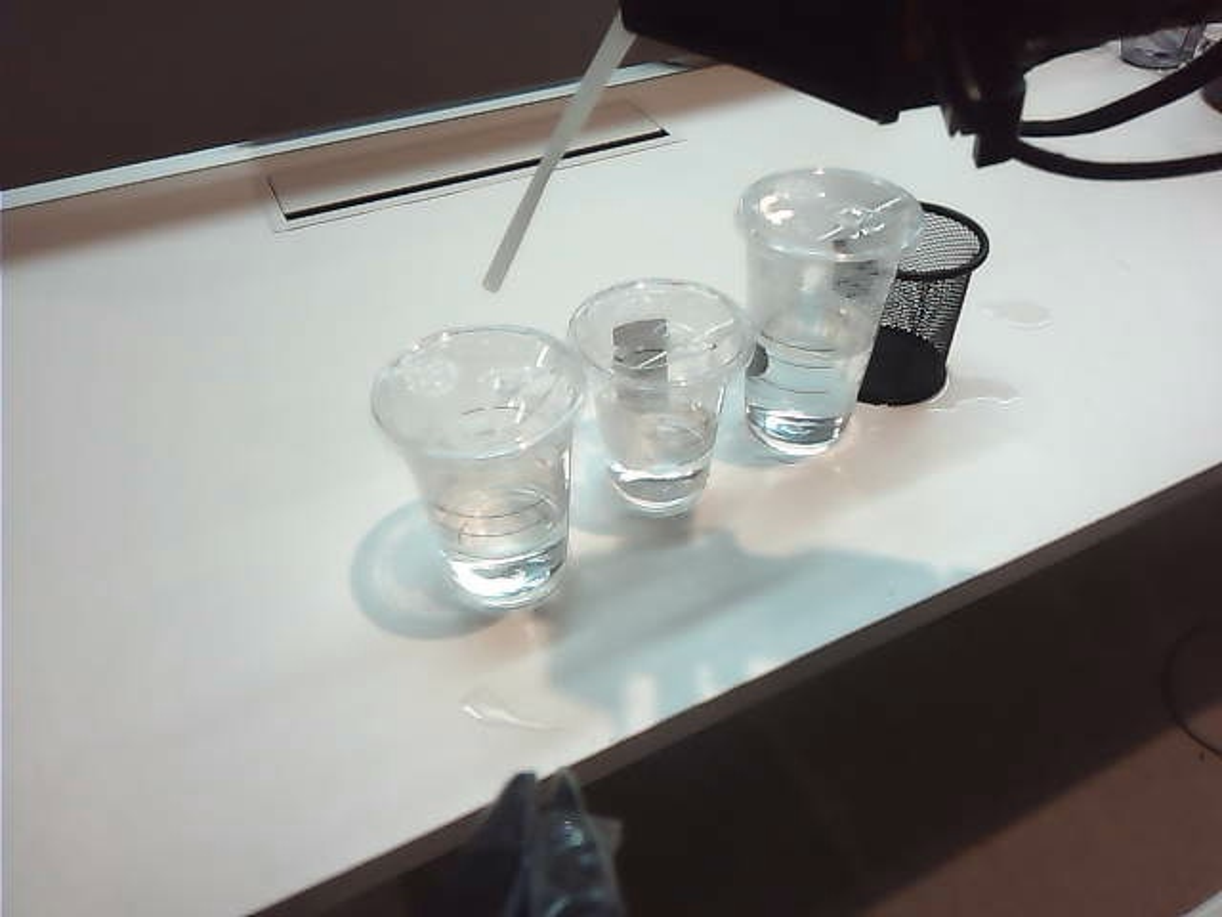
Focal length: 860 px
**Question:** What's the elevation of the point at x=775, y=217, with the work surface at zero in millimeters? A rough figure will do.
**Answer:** 145 mm

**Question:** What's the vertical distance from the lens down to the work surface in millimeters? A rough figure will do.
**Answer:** 367 mm

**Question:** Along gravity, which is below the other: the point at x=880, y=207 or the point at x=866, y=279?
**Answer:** The point at x=866, y=279

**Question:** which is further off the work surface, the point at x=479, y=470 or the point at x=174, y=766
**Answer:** The point at x=479, y=470

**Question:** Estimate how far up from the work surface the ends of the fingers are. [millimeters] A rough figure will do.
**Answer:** 274 mm

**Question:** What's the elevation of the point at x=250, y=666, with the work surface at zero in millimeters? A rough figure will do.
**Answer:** 0 mm

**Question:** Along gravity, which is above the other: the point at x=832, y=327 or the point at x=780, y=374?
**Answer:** The point at x=832, y=327

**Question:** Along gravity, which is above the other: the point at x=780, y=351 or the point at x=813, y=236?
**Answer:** The point at x=813, y=236

